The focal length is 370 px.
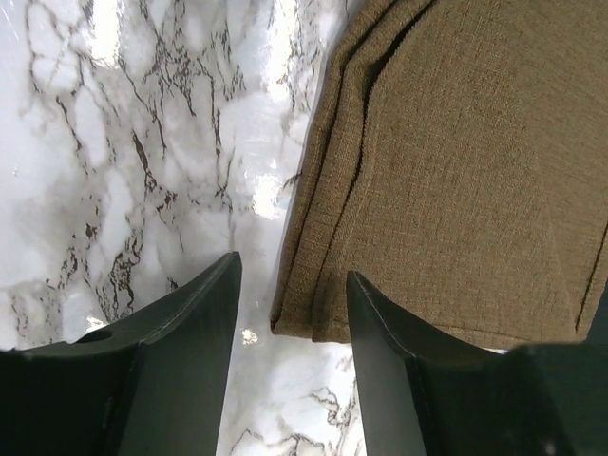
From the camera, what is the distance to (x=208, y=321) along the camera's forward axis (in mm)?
105

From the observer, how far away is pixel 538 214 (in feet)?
0.70

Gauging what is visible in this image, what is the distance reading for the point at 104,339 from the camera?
80 mm

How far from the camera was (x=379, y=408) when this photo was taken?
0.08m

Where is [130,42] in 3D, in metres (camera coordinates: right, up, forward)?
(-0.058, 0.063, 0.121)

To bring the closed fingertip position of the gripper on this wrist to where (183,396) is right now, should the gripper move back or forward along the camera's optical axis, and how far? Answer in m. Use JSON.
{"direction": "back", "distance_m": 0.064}

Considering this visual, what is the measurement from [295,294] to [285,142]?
66 millimetres

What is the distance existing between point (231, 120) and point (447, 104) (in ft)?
0.33

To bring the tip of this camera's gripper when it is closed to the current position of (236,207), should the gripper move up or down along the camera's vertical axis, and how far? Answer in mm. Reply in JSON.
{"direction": "up", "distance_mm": 29}

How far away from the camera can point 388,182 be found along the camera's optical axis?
0.17 metres

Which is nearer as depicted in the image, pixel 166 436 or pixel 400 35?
pixel 166 436

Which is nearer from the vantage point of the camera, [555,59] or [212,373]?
[212,373]

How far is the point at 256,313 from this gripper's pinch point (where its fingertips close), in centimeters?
2.8

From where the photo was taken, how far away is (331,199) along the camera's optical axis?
16.0 cm

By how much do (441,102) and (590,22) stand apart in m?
0.12

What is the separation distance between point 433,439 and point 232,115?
12.2 centimetres

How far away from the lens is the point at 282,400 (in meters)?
0.18

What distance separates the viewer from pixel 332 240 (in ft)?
0.55

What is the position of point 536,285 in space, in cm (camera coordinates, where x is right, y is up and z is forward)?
(14.3, -3.3, 22.9)

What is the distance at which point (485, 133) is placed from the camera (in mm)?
183

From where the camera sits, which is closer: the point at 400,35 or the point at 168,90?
the point at 168,90

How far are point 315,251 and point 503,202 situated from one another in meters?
0.11

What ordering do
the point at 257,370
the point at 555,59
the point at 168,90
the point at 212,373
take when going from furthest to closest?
the point at 555,59 > the point at 257,370 > the point at 168,90 > the point at 212,373

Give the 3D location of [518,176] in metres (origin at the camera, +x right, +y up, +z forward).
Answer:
(0.114, 0.030, 0.199)

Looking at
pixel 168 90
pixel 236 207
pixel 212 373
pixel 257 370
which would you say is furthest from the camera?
pixel 257 370

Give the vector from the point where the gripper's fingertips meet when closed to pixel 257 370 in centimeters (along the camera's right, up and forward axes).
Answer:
(-1.6, -4.5, 2.3)

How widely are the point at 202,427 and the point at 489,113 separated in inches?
7.12
